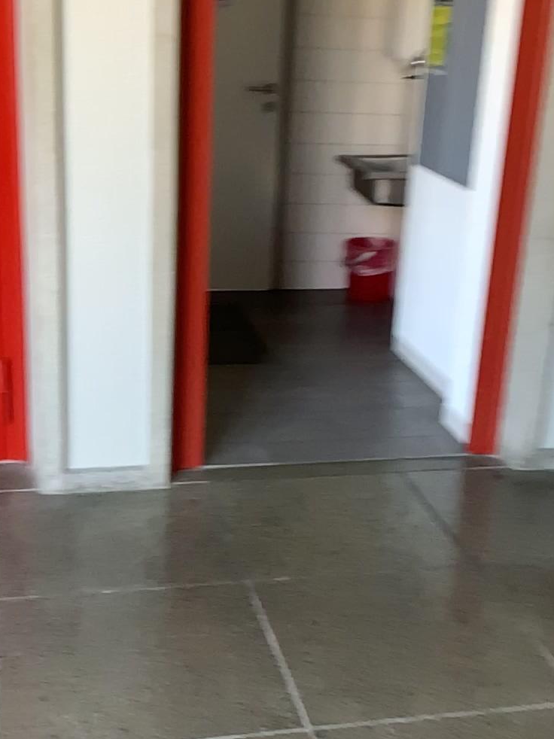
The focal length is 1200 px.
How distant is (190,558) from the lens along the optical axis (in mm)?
3368

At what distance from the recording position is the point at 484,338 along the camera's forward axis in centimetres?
410

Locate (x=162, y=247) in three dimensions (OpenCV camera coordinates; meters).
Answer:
(-0.35, -0.37, 3.67)

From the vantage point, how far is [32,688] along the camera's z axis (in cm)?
272

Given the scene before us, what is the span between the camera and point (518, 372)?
4.10m

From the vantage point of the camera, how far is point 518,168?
3.93m

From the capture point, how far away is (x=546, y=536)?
142 inches

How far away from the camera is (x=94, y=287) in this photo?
3.62 meters

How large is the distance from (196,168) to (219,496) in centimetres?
101

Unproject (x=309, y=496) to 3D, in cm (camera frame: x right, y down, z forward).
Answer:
(10, 40, 380)

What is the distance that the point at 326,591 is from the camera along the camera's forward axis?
3.22m

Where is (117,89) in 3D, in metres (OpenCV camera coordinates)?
(-0.45, -0.79, 3.47)

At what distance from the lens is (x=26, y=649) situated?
2.88 meters
